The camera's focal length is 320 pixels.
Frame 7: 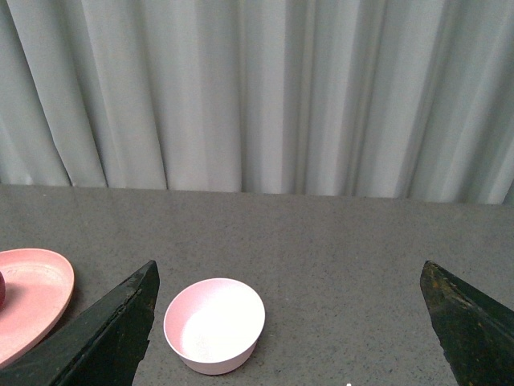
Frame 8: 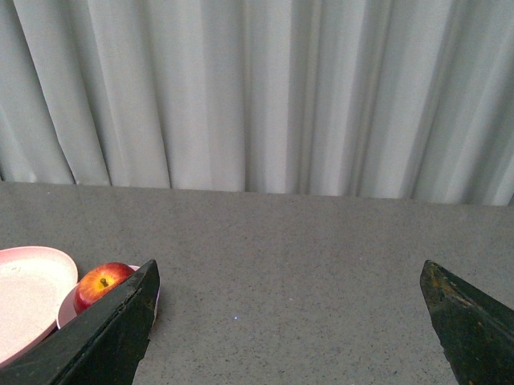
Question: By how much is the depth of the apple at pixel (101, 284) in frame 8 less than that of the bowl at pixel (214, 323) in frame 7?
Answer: 6.5 centimeters

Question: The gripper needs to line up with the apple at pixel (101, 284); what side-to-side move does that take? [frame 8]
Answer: 18.8 centimeters left

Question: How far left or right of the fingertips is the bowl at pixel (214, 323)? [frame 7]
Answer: 6.6 centimeters left

